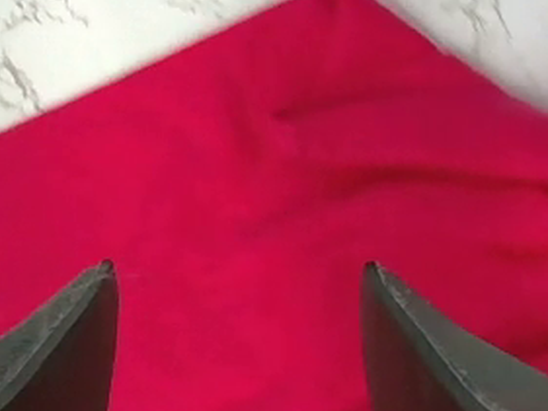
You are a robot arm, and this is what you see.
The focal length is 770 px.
- closer to viewer the spot at pixel (192, 269) vs the spot at pixel (51, 322): The spot at pixel (51, 322).
- the spot at pixel (474, 398) camera range: 3 inches.
- more distant of the spot at pixel (433, 69) / the spot at pixel (504, 392): The spot at pixel (433, 69).
- the spot at pixel (86, 230) camera depth: 15 inches.
- Euclidean the spot at pixel (86, 230)–the spot at pixel (474, 398): 13 inches.
- the spot at pixel (504, 141) depth value: 12 inches.
- range the spot at pixel (192, 269) to the spot at pixel (504, 392): 11 inches.
- the spot at pixel (51, 322) → the spot at pixel (504, 141) length: 9 inches.
